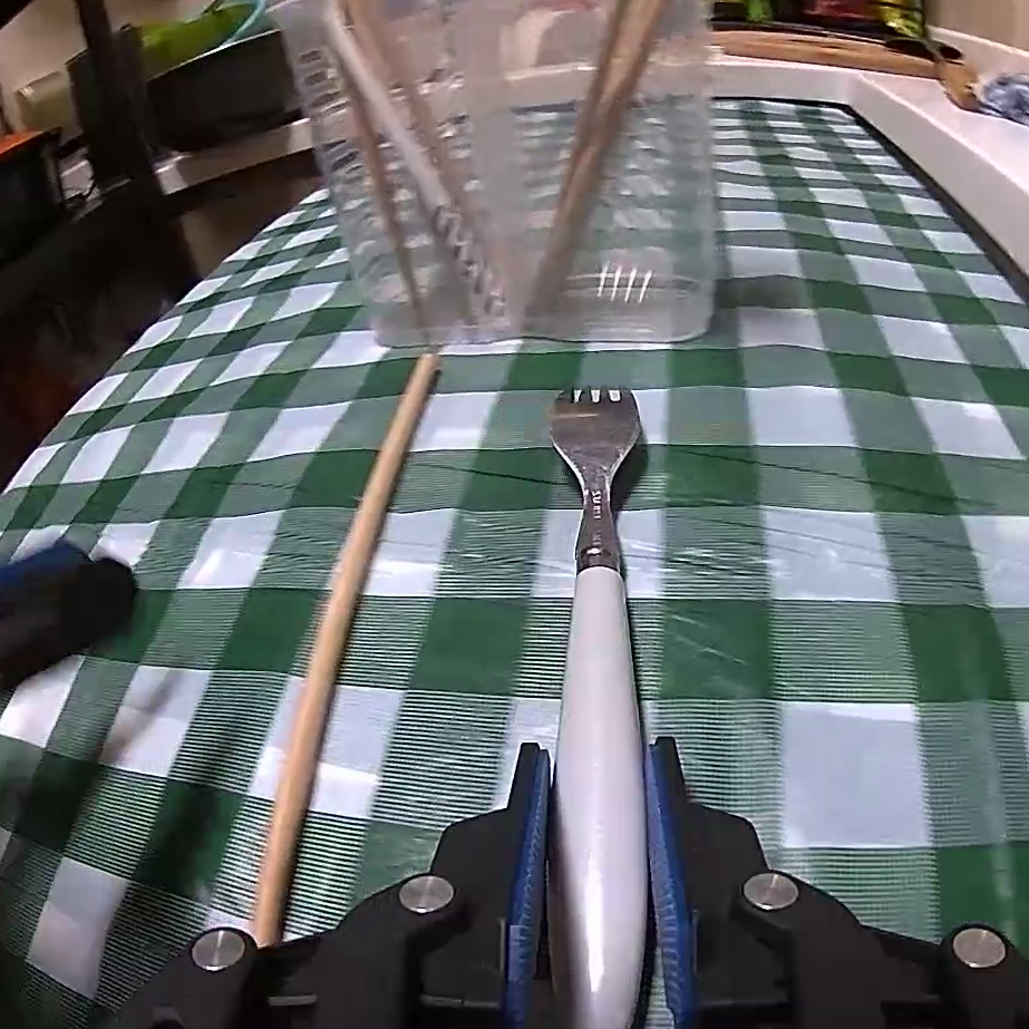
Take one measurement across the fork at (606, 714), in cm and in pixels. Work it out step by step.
True size: about 1.5 cm
Opposite edges: (561, 714), (639, 714)
Size in the image = 639 - 561 = 78 px
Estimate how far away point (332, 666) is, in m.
0.16
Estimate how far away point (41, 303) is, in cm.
53.9
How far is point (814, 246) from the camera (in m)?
0.29
